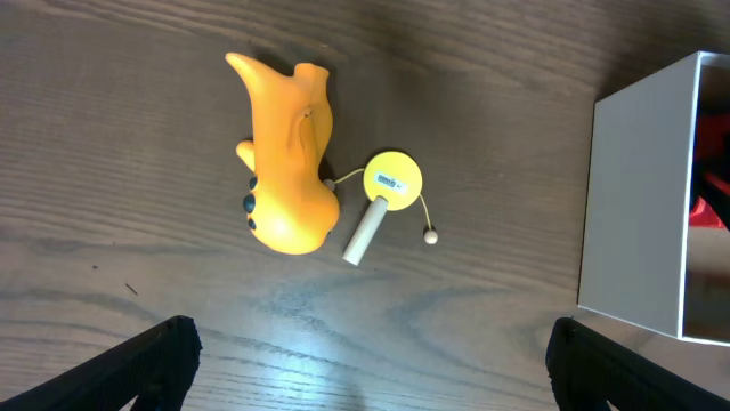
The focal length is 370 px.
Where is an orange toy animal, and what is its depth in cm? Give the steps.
Pixel: (290, 203)
Opposite edges: (277, 72), (295, 254)
Apparent size = √((295 − 277)² + (254 − 72)²) = 183 px
Actual size ≈ 13.1 cm
Depth = focal length × actual size / apparent size = 370 × 13.1 / 183 = 26.5 cm
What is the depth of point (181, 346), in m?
0.091
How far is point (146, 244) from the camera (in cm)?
30.7
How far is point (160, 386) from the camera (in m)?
0.083
